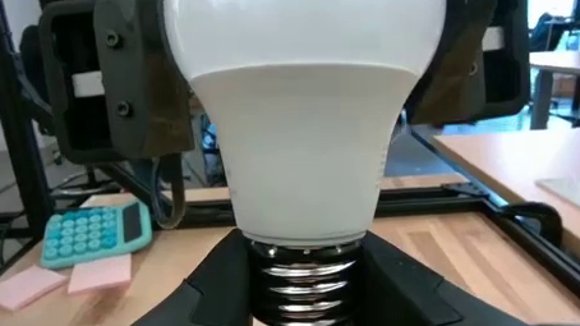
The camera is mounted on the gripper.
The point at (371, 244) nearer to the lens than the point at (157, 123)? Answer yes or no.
yes

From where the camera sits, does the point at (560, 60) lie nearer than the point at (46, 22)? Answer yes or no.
no

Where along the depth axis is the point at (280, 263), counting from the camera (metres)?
Somewhere near 0.087 metres.

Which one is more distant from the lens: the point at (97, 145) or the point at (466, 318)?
The point at (97, 145) is deeper.

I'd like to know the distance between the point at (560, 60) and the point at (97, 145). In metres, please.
They're about 3.683 metres apart.

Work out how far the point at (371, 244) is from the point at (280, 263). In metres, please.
It comes to 0.022 metres.

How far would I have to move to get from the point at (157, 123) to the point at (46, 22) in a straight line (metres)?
roughly 0.058 metres

